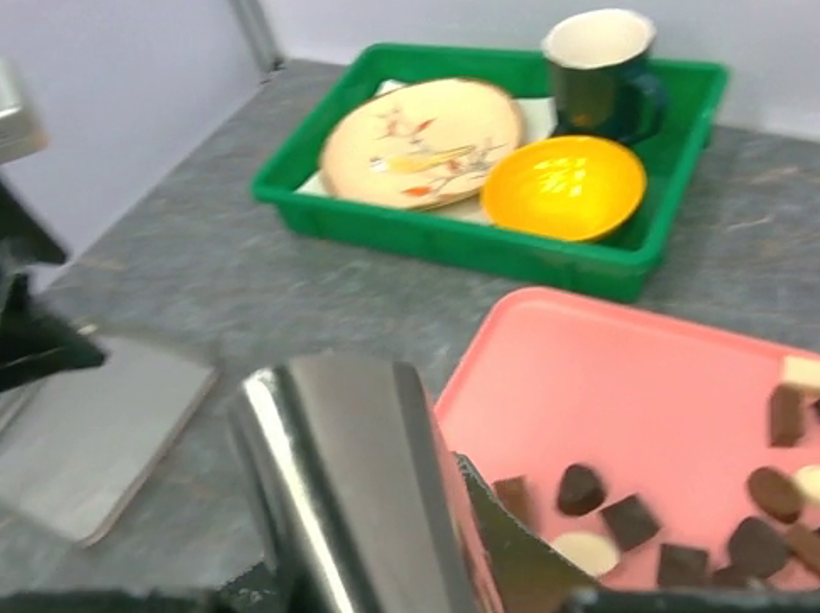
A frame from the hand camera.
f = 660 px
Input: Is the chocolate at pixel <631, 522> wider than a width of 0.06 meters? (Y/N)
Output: N
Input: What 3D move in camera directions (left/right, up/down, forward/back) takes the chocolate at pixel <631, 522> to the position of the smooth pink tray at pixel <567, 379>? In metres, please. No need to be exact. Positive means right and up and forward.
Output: -0.02, 0.09, 0.09
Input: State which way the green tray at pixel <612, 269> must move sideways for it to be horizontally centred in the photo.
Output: left
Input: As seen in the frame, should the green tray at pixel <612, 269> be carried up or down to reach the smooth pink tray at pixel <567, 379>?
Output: down
